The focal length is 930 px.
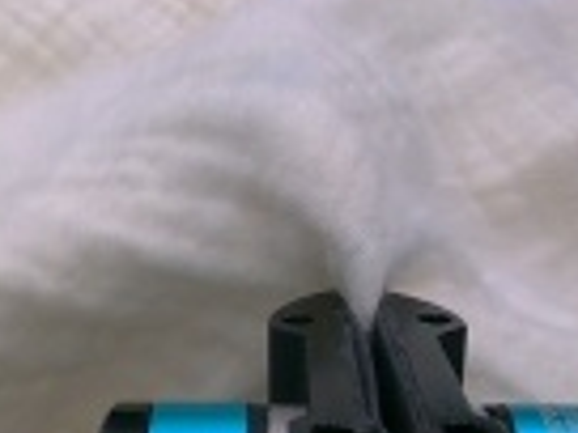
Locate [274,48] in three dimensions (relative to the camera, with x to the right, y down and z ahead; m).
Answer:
(-0.003, -0.028, 0.162)

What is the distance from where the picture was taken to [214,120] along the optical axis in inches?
5.64

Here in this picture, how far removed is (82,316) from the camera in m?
0.135

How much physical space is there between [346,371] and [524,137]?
0.093m

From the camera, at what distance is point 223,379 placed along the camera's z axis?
0.489 ft

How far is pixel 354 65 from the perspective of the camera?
0.163 meters

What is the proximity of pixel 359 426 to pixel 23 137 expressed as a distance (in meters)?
0.101

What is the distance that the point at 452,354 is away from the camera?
0.099 metres

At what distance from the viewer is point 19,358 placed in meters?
0.131

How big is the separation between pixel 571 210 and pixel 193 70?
0.238ft

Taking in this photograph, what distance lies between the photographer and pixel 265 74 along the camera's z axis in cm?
15.3

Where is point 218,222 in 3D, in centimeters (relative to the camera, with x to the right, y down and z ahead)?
(-1.1, 0.1, 14.0)

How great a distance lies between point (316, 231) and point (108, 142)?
0.038m

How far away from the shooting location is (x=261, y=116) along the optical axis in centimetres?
14.2

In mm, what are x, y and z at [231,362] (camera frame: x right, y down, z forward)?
(-9, 24, 148)

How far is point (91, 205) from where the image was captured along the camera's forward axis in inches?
5.45

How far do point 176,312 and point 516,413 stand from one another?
0.069 meters

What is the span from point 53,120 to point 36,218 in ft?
0.103
